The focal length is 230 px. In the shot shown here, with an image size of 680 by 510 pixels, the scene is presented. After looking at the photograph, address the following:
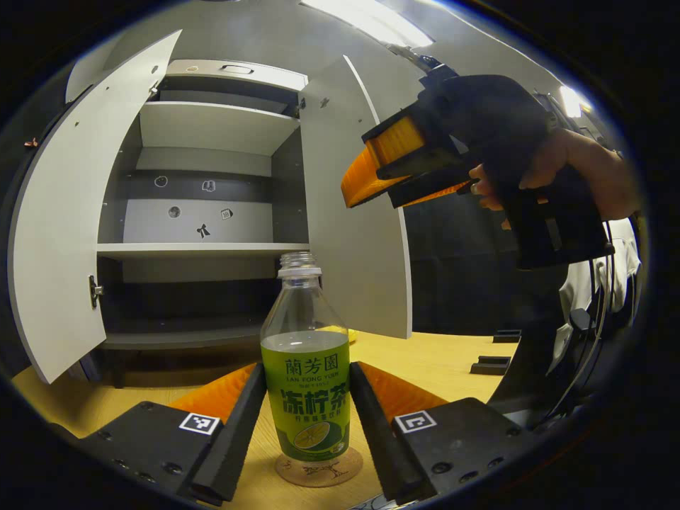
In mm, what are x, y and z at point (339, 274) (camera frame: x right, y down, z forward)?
(0, 44, 446)

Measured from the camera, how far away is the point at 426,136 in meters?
0.120

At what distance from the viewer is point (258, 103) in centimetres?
60.6

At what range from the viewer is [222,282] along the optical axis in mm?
622

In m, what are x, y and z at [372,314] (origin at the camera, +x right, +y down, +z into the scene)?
(0.059, 0.118, 0.382)

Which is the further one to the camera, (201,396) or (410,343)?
(410,343)

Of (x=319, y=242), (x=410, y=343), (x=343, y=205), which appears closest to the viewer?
(x=343, y=205)

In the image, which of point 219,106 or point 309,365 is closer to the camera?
point 309,365

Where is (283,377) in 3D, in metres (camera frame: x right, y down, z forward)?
(-0.029, 0.077, 0.106)

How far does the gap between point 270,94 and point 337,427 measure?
3.008 feet

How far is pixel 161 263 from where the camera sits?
0.511 metres

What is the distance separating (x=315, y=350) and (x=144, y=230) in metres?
0.693

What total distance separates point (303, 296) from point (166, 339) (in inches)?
15.52

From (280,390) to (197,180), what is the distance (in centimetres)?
75.4

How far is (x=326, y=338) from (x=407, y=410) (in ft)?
0.208

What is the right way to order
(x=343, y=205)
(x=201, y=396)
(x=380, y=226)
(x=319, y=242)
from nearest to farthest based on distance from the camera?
1. (x=201, y=396)
2. (x=380, y=226)
3. (x=343, y=205)
4. (x=319, y=242)

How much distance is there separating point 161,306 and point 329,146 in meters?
0.681

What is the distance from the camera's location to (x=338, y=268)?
17.74 inches

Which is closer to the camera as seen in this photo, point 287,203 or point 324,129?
point 324,129

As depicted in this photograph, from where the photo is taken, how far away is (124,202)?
1.321 ft

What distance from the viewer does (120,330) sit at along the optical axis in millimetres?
302

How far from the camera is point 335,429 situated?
106 mm

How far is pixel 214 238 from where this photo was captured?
0.631 metres
